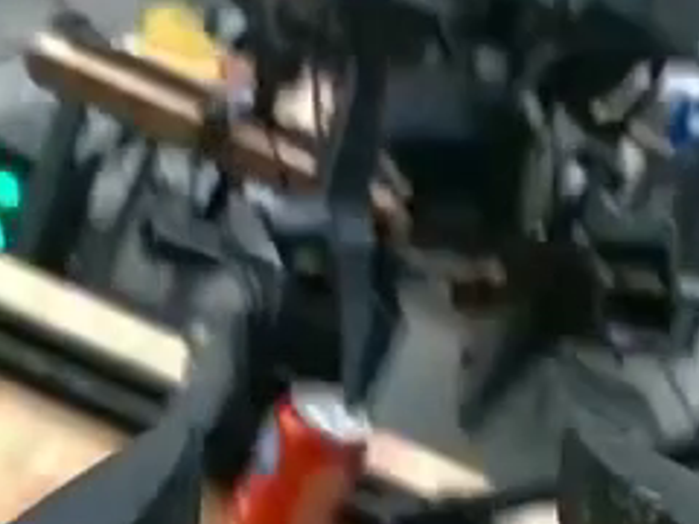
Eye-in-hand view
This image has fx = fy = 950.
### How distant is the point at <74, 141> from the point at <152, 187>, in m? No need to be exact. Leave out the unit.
1.05

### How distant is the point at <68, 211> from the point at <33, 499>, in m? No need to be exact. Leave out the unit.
1.63

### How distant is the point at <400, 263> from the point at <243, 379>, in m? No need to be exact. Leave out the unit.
0.28

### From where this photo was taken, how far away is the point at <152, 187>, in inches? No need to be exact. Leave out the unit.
113

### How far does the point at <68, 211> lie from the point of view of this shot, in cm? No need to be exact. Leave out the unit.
214

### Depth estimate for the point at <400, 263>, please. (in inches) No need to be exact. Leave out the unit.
18

